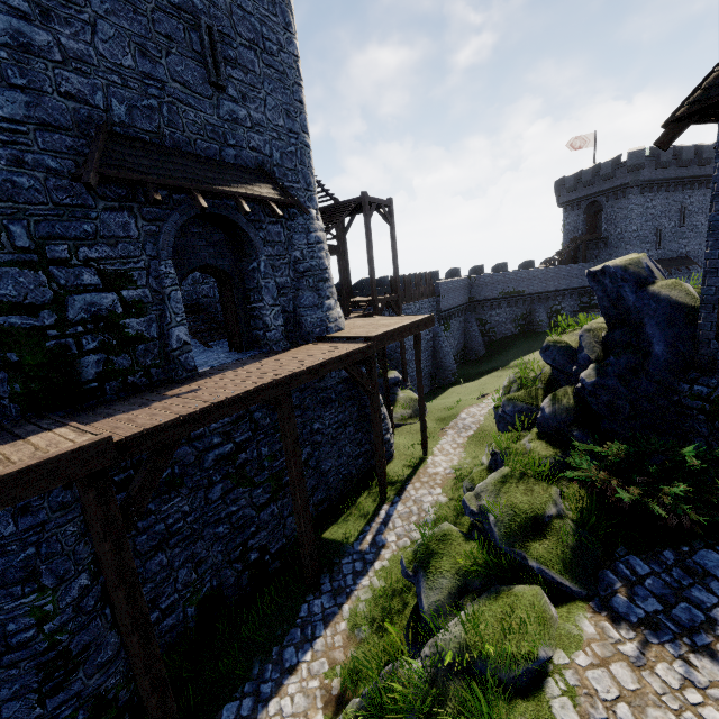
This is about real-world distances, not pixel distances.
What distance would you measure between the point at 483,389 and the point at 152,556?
22847 mm

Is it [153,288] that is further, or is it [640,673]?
[153,288]

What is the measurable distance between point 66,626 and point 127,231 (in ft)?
25.7

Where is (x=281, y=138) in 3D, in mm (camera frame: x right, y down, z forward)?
(-2579, -7292, 11875)

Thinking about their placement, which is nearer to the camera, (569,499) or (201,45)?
(569,499)

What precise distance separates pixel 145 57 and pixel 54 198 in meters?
4.19

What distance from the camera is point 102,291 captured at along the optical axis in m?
7.82

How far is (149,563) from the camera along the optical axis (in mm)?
7891

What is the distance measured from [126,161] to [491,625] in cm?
1112

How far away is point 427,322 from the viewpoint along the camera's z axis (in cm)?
1506

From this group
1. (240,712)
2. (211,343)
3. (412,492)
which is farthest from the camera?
(211,343)

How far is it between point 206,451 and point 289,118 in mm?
10995

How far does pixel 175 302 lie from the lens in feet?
29.3

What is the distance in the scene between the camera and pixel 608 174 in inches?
1480

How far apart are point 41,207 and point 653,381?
1352 cm

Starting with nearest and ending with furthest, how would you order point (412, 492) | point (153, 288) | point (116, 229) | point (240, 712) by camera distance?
point (240, 712), point (116, 229), point (153, 288), point (412, 492)

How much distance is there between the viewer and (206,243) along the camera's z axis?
35.1 ft

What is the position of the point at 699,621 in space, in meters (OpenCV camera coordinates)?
(4.89, 3.78, 5.18)

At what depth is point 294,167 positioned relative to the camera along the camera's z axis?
12.4 metres

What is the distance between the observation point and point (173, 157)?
28.8 feet

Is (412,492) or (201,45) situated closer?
(201,45)

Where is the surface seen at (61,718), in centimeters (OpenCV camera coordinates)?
(-516, 621, 622)

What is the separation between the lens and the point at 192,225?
10320 mm
